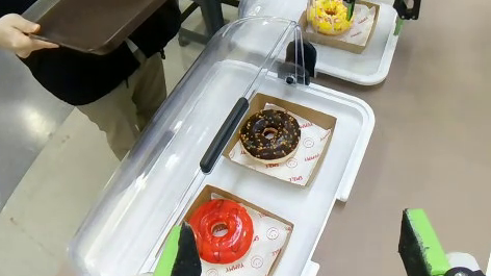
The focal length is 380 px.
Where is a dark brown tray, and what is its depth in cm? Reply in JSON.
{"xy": [93, 9], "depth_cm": 48.7}
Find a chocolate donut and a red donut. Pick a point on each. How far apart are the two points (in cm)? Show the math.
Chocolate donut: pixel (270, 133), depth ≈ 60.3 cm
Red donut: pixel (220, 215), depth ≈ 51.5 cm
Offset in the image plane ≈ 13.2 cm
Depth offset = 60.3 - 51.5 = 8.8 cm
Distance = √(offset in the image plane² + depth offset²) = √(13.2² + 8.8²) = 15.9 cm
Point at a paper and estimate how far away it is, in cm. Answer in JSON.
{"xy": [296, 171], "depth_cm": 56.9}
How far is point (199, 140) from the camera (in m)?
0.609
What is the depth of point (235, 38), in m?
0.758
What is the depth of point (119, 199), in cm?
53.8
